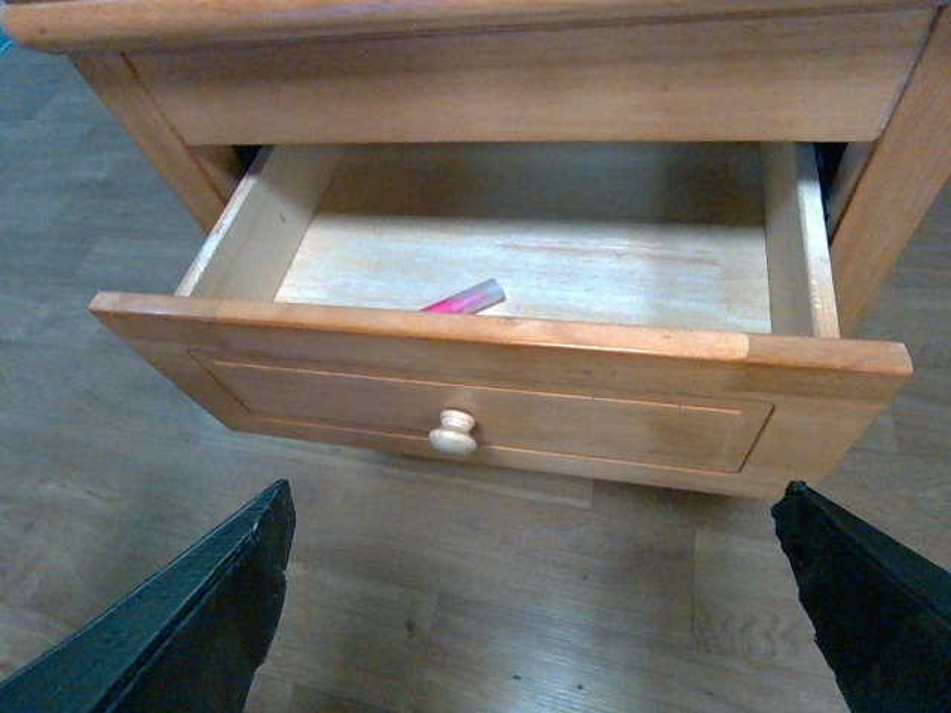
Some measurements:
distance from camera to the pink marker near (462,299):
383 mm
the pink marker near (462,299) side relative to gripper (left/right):
left
distance from fingertips to the drawer near (491,410):
197 mm
